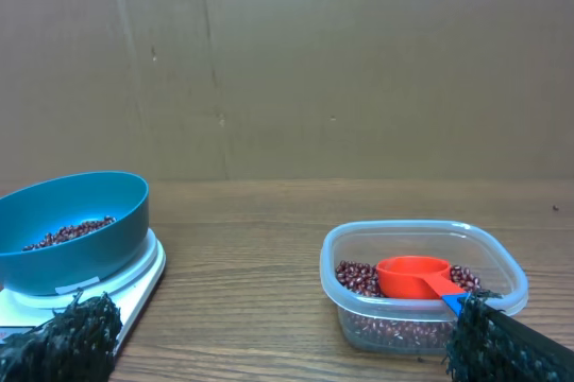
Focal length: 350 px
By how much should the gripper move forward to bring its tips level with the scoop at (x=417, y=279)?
15.6 centimetres from the fingertips.
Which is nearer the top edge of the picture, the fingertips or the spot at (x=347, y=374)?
The fingertips are closer to the top edge than the spot at (x=347, y=374).
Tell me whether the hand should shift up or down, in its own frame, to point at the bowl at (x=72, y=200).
In the tool frame, the vertical direction toward the bowl at (x=72, y=200) is down.
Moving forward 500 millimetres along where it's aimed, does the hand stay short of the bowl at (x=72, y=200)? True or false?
False
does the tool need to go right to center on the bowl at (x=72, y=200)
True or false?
False
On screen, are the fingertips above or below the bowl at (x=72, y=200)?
In the 2D image, the fingertips are below the bowl at (x=72, y=200).
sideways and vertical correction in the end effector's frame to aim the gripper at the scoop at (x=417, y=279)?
Aligning the claw with the scoop at (x=417, y=279) in gripper coordinates takes 10.3 centimetres to the right and 11.4 centimetres down.
